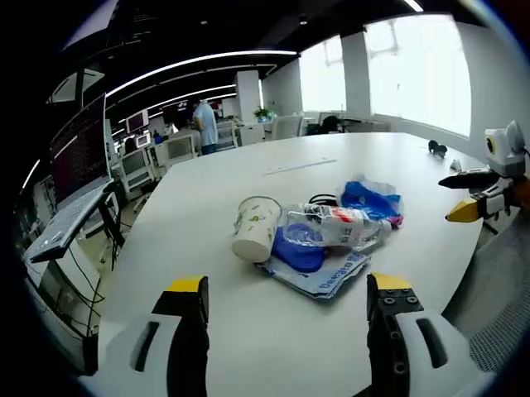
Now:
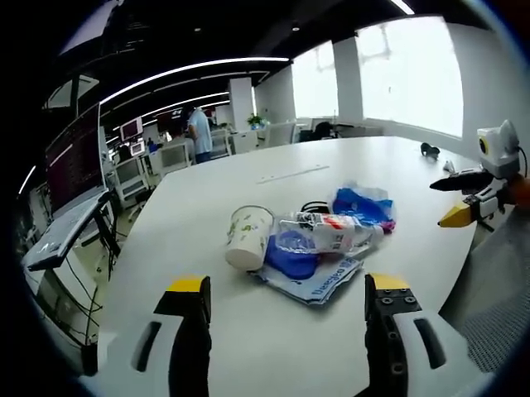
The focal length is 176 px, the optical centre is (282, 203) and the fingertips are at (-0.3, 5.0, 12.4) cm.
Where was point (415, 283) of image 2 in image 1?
[419, 281]
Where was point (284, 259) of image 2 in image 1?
[291, 251]
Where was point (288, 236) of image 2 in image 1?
[296, 228]
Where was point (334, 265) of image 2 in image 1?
[341, 259]
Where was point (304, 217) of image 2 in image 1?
[312, 209]
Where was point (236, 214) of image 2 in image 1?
[244, 204]
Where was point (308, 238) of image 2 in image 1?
[316, 231]
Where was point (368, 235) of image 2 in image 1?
[376, 230]
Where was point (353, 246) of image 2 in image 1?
[360, 240]
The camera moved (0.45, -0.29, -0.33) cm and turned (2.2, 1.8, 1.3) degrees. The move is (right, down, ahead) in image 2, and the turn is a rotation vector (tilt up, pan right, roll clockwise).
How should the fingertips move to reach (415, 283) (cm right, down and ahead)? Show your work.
Same point in image 1: (419, 281)
Lens distortion: too large to triangulate
Estimated depth ≈ 18.3 cm
Right of the camera ≈ 19.6 cm
Down from the camera ≈ 11.7 cm
Offset = (right, down, depth) − fingertips = (19.6, 11.7, 18.3) − (-0.3, 5.0, 12.4) = (19.9, 6.7, 5.9) cm
Is that point where the fingertips would close? no
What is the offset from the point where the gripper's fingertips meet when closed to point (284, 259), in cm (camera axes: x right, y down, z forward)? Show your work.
Same point in image 1: (291, 251)
Lens distortion: small
Without the rotation = (291, 251) rotated by (-2.2, -1.8, -1.3) degrees = (287, 258)
Disparity in x = 287 − 284 = 3 px, too small to triangulate
Estimated depth ≈ 25.5 cm
Right of the camera ≈ 0.4 cm
Down from the camera ≈ 8.3 cm
Offset = (right, down, depth) − fingertips = (0.4, 8.3, 25.5) − (-0.3, 5.0, 12.4) = (0.7, 3.3, 13.1) cm
Is that point where the fingertips would close? no
